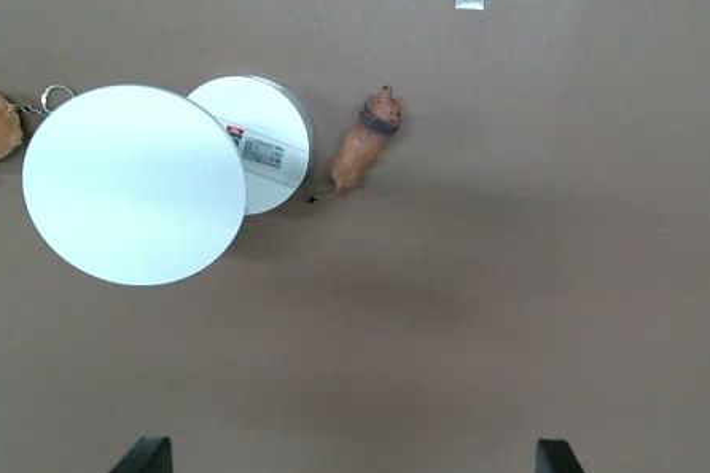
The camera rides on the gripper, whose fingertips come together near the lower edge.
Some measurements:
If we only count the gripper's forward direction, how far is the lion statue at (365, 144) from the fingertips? That'd be 346 millimeters.
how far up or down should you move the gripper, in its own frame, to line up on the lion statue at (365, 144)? It's 94 millimeters up.
